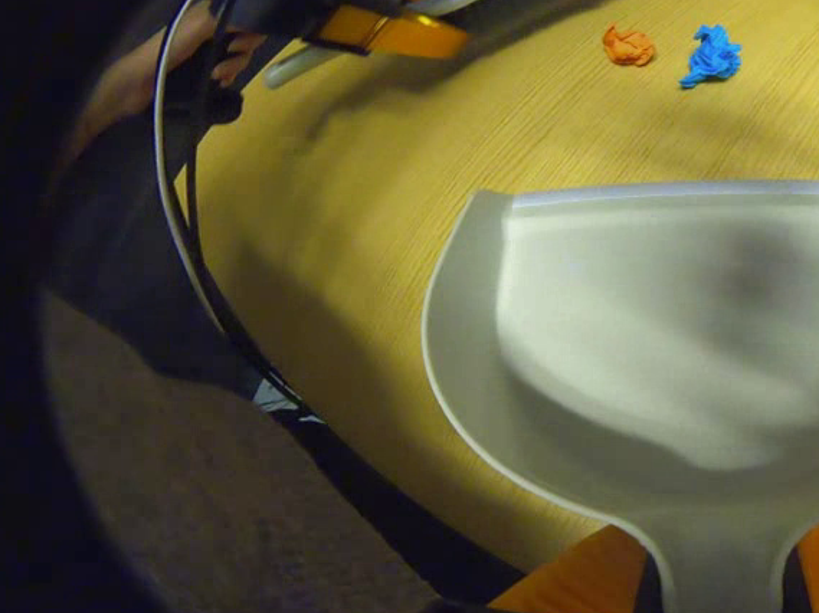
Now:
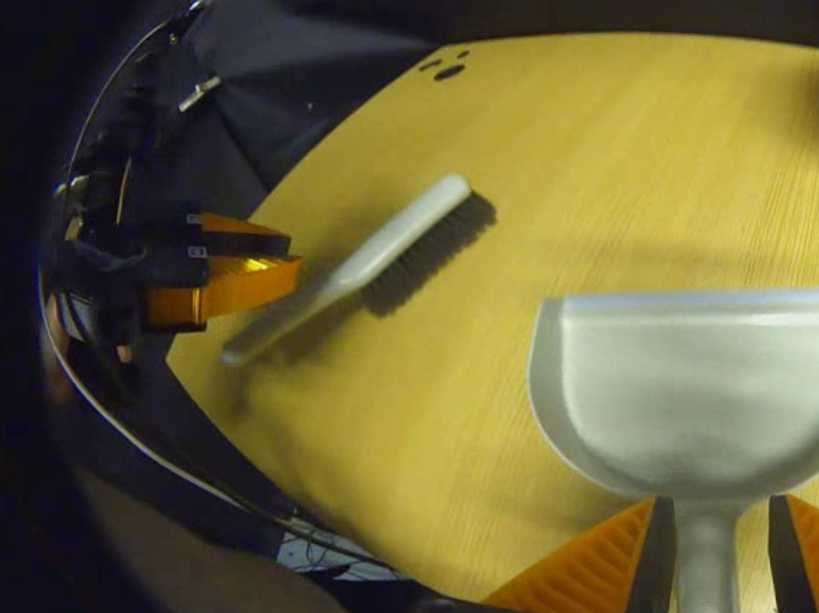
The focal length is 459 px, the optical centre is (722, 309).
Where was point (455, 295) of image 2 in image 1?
[488, 109]
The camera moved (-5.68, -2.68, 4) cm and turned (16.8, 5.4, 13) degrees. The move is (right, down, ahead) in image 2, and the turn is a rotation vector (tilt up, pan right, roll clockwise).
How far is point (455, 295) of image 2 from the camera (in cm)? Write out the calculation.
In image 1: (488, 109)
Lens distortion: too large to triangulate
Estimated depth ≈ 23.3 cm
